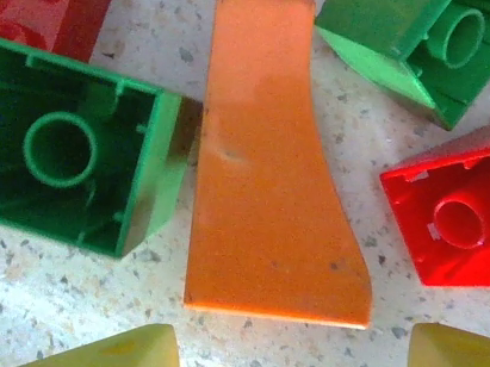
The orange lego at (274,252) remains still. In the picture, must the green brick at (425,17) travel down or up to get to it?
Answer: Down.
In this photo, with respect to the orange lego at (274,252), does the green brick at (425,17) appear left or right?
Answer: Right.
